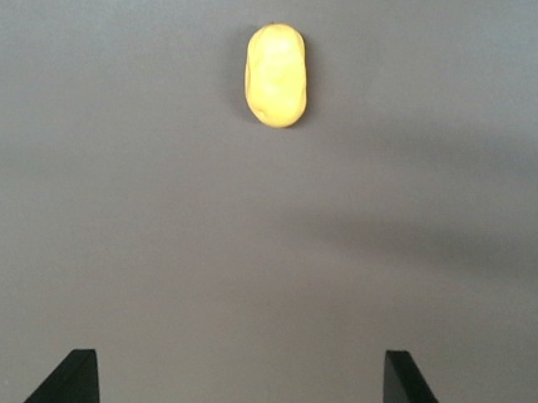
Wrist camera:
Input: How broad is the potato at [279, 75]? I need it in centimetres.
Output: Somewhere near 5 centimetres.
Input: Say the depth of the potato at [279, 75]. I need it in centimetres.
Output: Estimated at 41 centimetres.
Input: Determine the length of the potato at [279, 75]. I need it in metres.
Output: Probably 0.09 metres.
